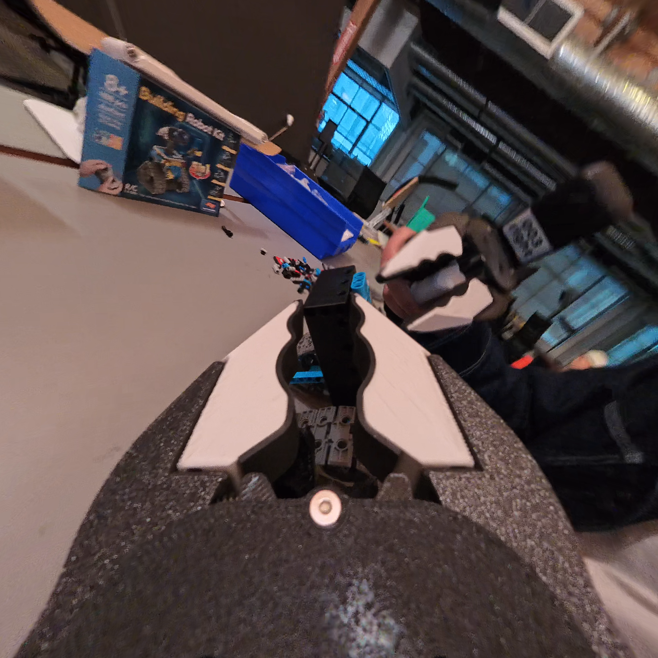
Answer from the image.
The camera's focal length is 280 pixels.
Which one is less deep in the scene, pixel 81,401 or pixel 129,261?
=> pixel 81,401
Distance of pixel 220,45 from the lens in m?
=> 0.343m
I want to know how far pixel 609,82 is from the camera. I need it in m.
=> 2.431m
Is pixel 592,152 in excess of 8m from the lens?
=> no
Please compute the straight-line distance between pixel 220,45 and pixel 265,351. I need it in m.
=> 0.450m
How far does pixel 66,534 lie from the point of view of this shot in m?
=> 0.119m
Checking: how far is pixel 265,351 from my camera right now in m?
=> 0.097m
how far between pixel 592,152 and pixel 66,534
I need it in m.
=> 5.798m
